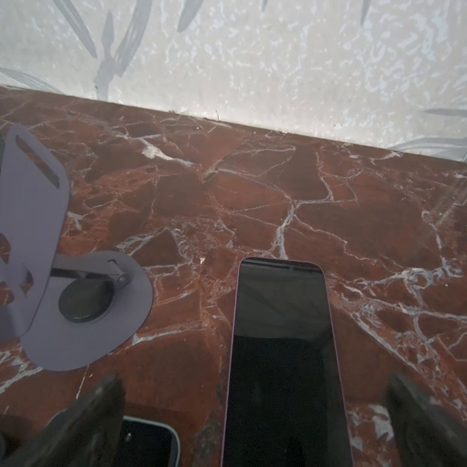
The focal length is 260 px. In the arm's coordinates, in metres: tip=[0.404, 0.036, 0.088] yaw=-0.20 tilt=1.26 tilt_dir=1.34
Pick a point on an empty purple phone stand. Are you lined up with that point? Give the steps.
Empty purple phone stand: pixel (28, 250)
Going straight down, the gripper lands at: (240, 432)
Gap right in the image ≈ -0.108 m
Gap up in the image ≈ 0.051 m
Image right, in the arm's axes = (cos(yaw), sin(yaw)) = (cos(-0.20), sin(-0.20)) = (0.980, -0.199)
Image up, in the arm's axes = (-sin(yaw), cos(yaw)) = (0.199, 0.980)
Move = gap right × image right + gap up × image up = -0.108 × (0.980, -0.199) + 0.051 × (0.199, 0.980) = (-0.096, 0.071) m
New position = tip + move = (0.404, 0.036) + (-0.096, 0.071) = (0.308, 0.107) m
Length of the move = √((-0.096)² + 0.071²) = 0.119 m
Lined up (within 0.02 m)? 0.119 ≥ 0.02, so no
